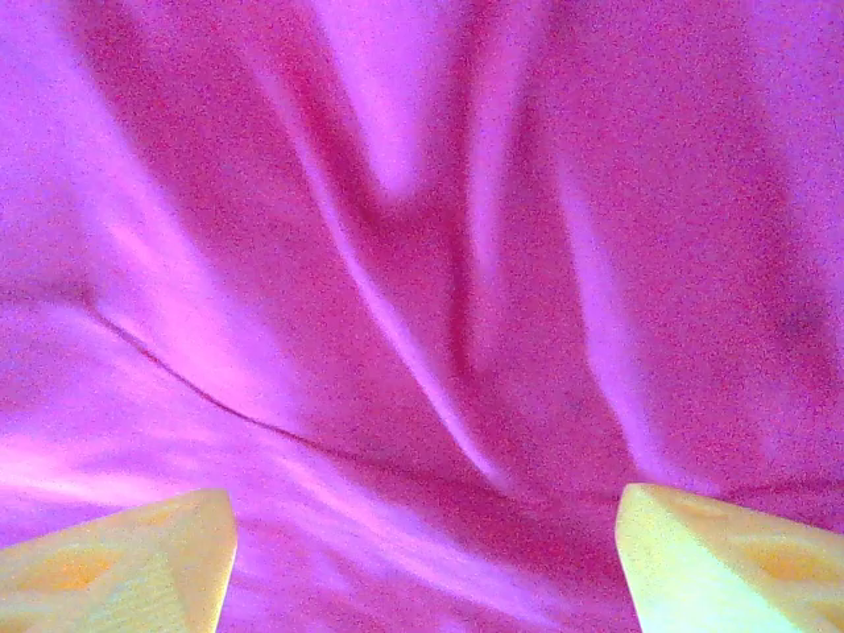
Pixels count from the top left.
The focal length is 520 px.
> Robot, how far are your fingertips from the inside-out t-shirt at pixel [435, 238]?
2.3 inches
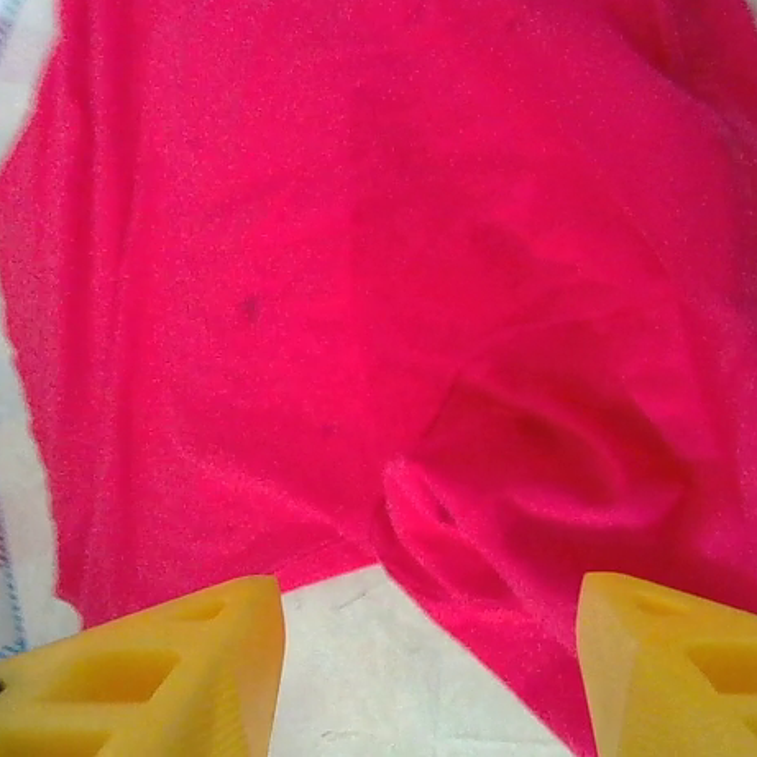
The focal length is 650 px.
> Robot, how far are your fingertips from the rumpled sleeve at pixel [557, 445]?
5.1 inches
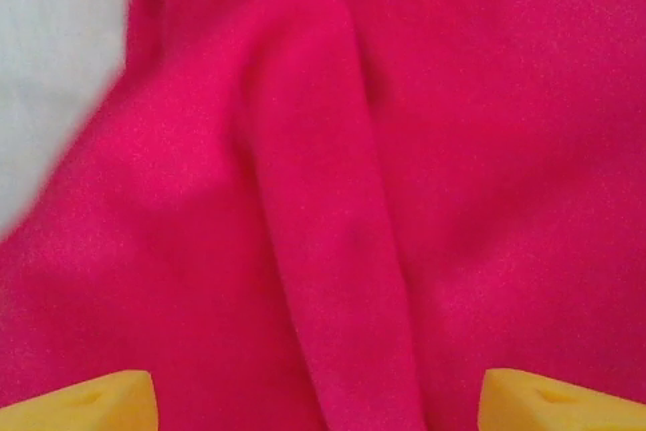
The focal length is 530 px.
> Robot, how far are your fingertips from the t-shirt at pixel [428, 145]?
5.9 inches
